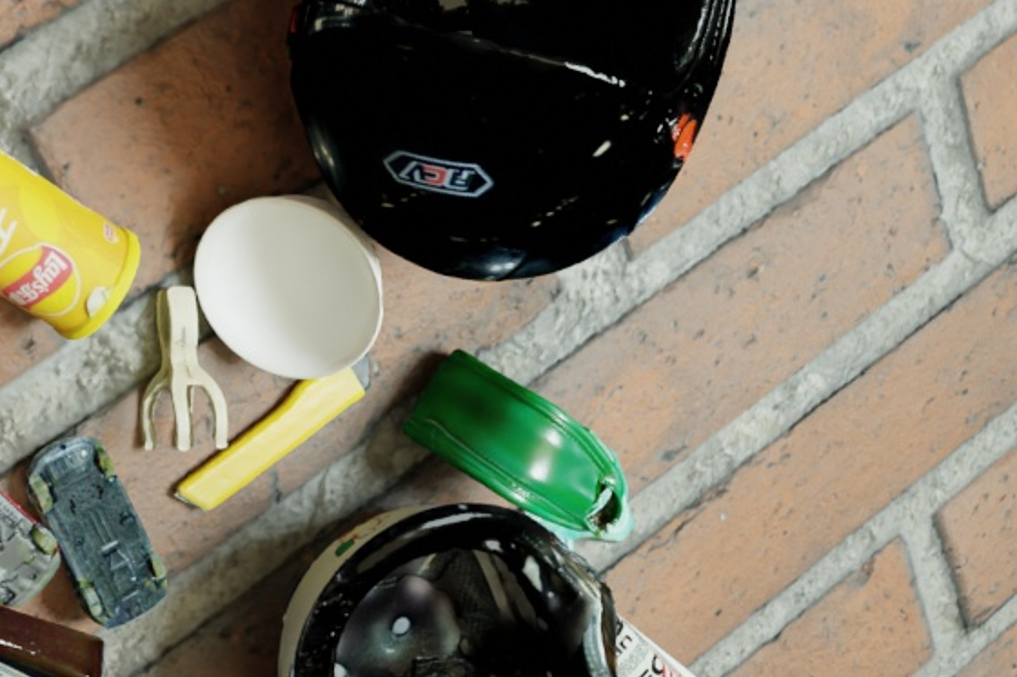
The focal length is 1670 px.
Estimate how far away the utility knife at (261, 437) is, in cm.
105.4
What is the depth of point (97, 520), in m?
0.984
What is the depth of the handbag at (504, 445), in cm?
107.6
